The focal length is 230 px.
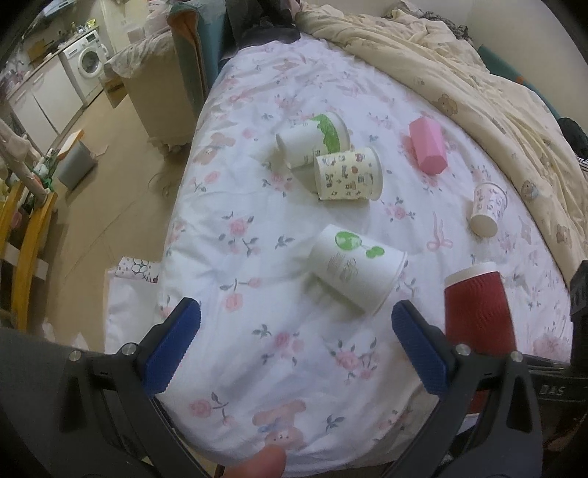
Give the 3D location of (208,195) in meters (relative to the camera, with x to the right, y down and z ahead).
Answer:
(-0.103, -0.048, 0.253)

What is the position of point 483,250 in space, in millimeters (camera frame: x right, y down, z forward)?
(306, 25, 273)

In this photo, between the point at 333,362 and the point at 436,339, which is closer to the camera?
the point at 436,339

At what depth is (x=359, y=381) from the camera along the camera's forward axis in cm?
18.7

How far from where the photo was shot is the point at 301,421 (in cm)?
16.5

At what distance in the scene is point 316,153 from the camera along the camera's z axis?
0.898ft

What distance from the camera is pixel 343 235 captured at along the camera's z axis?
0.682ft

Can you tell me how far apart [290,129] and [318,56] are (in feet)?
1.447

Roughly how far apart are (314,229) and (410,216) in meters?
0.143

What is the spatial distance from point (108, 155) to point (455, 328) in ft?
5.243

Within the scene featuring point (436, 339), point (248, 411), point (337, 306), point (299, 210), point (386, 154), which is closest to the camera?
point (436, 339)

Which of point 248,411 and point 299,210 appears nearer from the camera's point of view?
point 248,411

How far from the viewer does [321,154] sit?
0.907 ft

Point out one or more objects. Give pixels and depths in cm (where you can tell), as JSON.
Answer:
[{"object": "floor", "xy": [110, 206], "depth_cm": 81.3}, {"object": "small pink-patterned cup", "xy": [487, 210], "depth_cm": 25.2}, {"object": "cartoon-print cup", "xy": [349, 175], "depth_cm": 24.1}, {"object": "cream duvet", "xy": [478, 85]}, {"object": "green-leaf cup", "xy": [312, 138], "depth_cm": 26.3}, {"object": "pink cup", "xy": [428, 145], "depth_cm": 30.8}]

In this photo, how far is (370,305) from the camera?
185 mm

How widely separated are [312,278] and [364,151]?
158 mm

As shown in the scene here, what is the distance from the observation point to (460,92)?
370 mm

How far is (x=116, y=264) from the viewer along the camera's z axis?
718 mm
